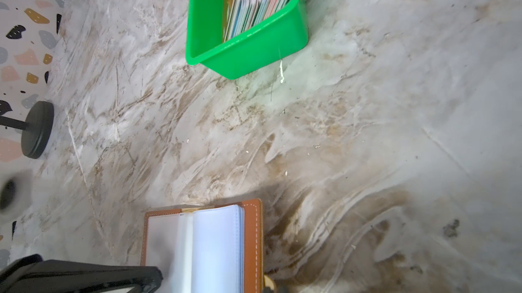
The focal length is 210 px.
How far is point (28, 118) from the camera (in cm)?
44.0
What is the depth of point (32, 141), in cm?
41.7
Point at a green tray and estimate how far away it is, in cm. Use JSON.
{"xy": [277, 38], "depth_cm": 14.5}
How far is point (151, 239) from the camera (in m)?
0.196
